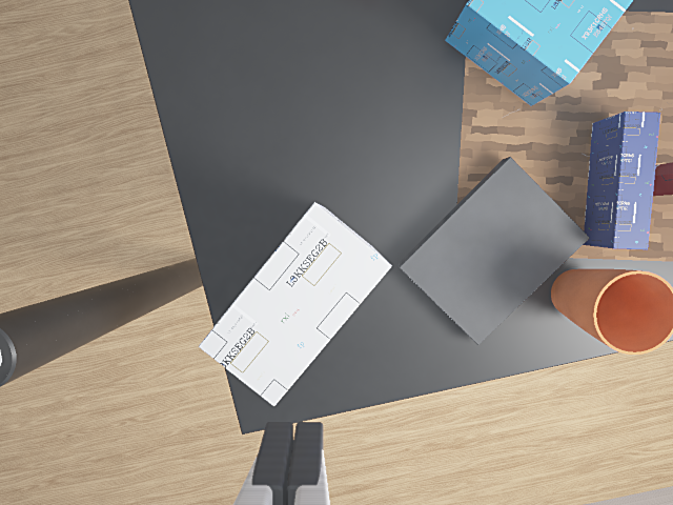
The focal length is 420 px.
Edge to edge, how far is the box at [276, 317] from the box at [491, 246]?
About 3.7 cm
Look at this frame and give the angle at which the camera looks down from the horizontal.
About 85 degrees
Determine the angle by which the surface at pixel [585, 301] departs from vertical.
About 4 degrees
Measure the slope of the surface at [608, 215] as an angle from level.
About 90 degrees
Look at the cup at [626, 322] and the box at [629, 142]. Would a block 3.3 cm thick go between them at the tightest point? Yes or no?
No
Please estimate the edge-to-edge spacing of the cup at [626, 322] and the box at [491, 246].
About 1.5 cm
